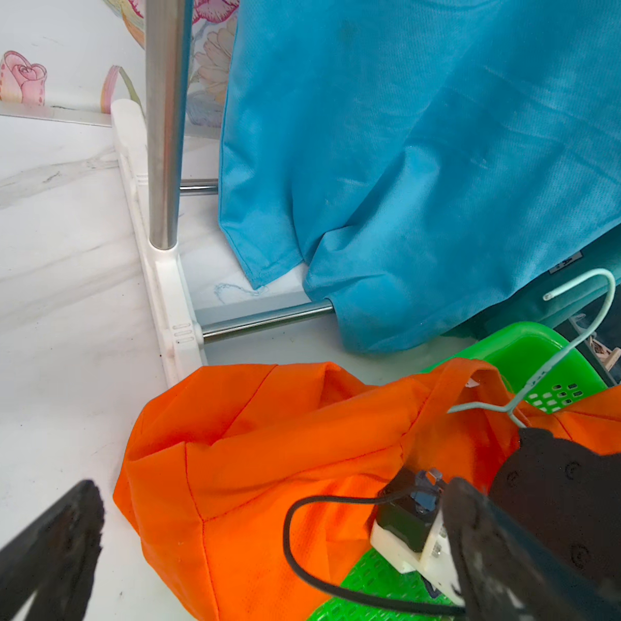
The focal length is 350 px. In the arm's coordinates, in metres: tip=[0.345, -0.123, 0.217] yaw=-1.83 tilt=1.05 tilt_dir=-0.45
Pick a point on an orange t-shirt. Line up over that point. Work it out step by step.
Orange t-shirt: pixel (267, 430)
Spot straight below the gripper: (219, 512)
Gap right in the picture ≈ 0.022 m
Gap up in the picture ≈ 0.036 m
Picture right, in the arm's axes = (cos(yaw), sin(yaw)) = (cos(-1.83), sin(-1.83)) = (-0.256, -0.967)
Picture up, in the arm's axes = (-sin(yaw), cos(yaw)) = (0.967, -0.256)
Move = gap right × picture right + gap up × picture up = 0.022 × (-0.256, -0.967) + 0.036 × (0.967, -0.256) = (0.029, -0.030) m
Goal = tip + move = (0.345, -0.123) + (0.029, -0.030) = (0.374, -0.153) m
Distance to move = √(0.029² + (-0.030)²) = 0.042 m
Lined up before moving (within 0.02 m)? 0.042 ≥ 0.02, so no
